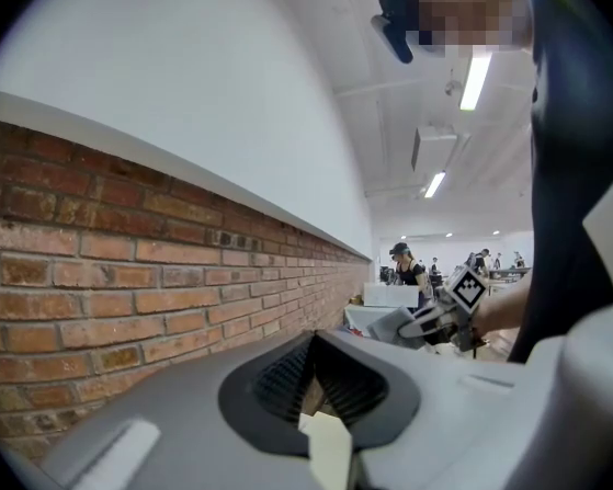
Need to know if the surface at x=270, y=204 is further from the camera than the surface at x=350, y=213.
no
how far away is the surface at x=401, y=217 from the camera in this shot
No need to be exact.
Looks like 4.3 m.
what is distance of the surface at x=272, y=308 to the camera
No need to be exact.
Its depth is about 0.7 m.
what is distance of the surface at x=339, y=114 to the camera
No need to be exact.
Its depth is about 1.5 m.
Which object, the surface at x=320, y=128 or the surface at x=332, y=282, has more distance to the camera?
The surface at x=332, y=282 is the farther one.
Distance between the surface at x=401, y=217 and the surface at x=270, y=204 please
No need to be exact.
About 4.7 m, straight-line.
